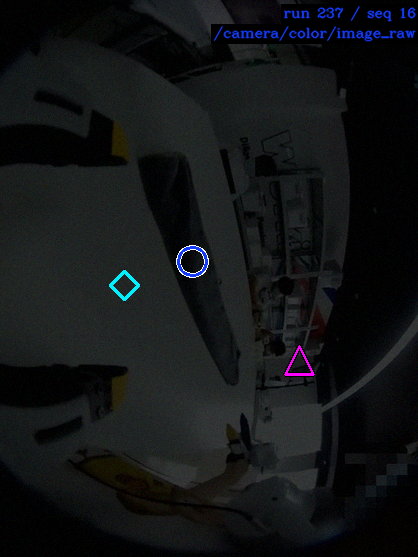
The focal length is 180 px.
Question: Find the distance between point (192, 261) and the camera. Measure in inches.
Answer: It's 12.3 in away.

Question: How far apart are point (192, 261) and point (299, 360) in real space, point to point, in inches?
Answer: Roughly 237.7 in.

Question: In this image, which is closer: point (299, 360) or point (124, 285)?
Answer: Point (124, 285) is nearer the lens.

